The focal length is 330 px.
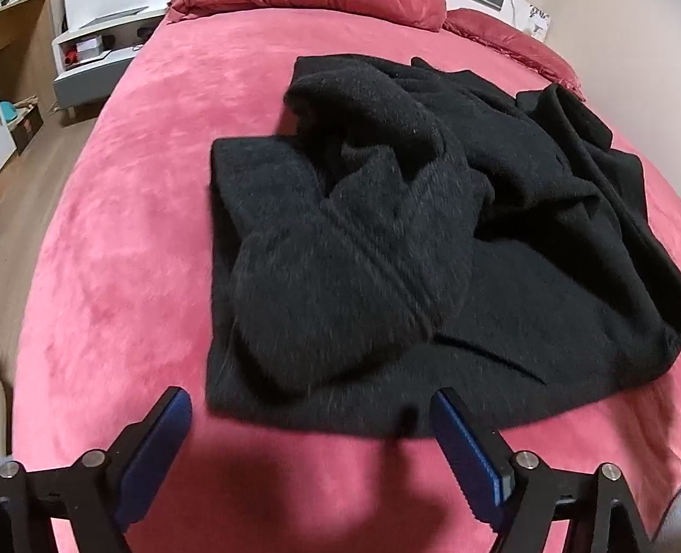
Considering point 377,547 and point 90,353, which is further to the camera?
point 90,353

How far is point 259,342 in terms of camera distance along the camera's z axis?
9.4 centimetres

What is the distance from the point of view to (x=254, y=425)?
129 millimetres

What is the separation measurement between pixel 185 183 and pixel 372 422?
0.634 feet

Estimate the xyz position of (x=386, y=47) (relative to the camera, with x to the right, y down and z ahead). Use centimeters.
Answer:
(9.5, -43.0, 51.0)

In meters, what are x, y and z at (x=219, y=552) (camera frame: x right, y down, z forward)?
(-0.046, 0.111, 0.092)

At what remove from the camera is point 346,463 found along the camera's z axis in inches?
4.98

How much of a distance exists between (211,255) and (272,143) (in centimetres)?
7.2

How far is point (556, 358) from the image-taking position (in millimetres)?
169

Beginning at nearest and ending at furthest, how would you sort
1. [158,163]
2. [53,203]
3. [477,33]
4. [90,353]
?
[90,353]
[158,163]
[53,203]
[477,33]

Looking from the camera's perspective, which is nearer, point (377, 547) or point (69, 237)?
point (377, 547)

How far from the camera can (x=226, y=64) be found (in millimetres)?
354

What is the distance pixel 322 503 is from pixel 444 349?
0.094 metres

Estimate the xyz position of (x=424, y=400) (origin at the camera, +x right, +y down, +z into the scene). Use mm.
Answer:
(39, 56, 141)

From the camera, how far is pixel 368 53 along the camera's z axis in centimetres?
45.7

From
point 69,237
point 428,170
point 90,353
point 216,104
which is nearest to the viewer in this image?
point 428,170

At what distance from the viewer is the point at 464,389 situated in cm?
14.9

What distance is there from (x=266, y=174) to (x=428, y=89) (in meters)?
0.153

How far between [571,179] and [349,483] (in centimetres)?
23.2

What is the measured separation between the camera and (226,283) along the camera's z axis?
164 mm

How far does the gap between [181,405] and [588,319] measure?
0.260 m

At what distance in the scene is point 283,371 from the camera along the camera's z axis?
0.094 meters

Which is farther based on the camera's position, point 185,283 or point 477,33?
point 477,33
